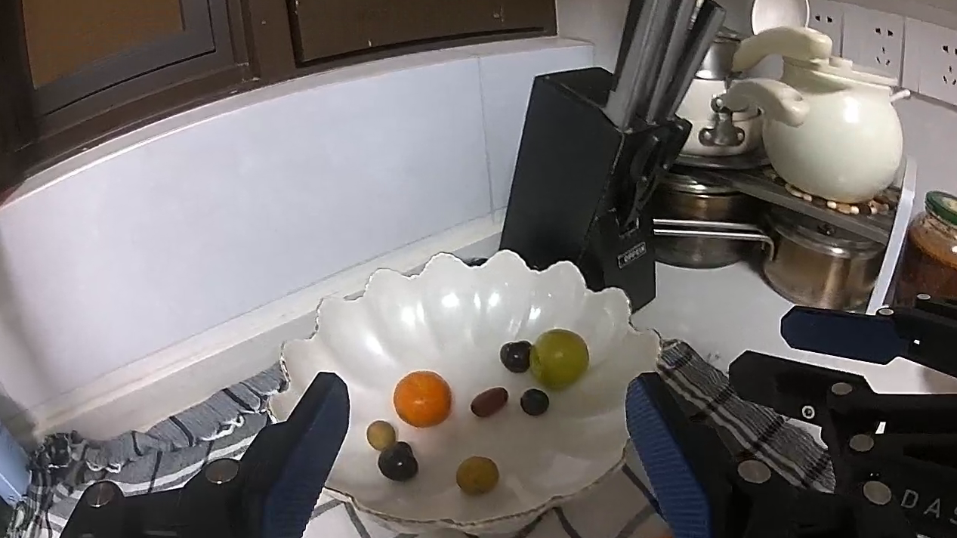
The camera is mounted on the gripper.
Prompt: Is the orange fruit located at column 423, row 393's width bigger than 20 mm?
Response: Yep.

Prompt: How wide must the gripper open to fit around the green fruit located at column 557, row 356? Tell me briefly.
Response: I'd estimate 47 mm.

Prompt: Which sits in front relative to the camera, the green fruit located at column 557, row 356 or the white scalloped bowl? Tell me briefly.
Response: Looks like the green fruit.

